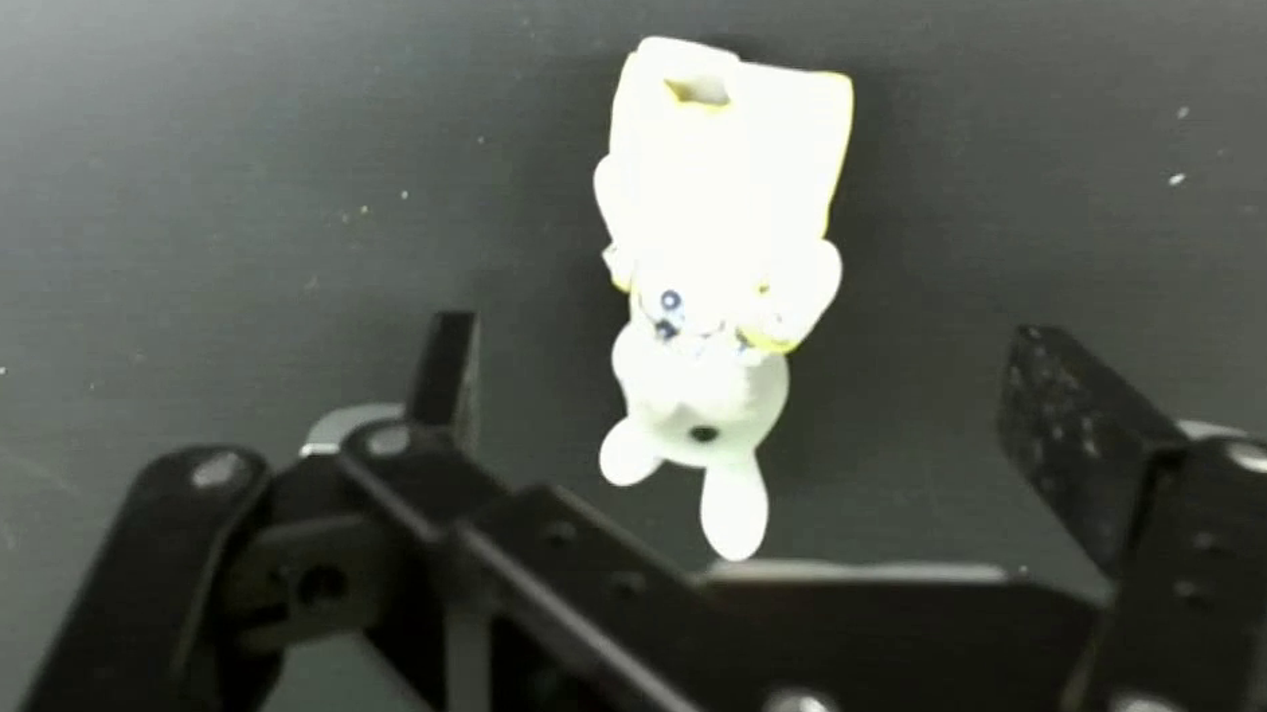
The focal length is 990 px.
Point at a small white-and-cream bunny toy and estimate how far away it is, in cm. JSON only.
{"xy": [714, 182], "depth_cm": 16.4}
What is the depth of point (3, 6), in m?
0.180
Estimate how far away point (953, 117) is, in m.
0.184
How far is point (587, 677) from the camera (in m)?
0.079
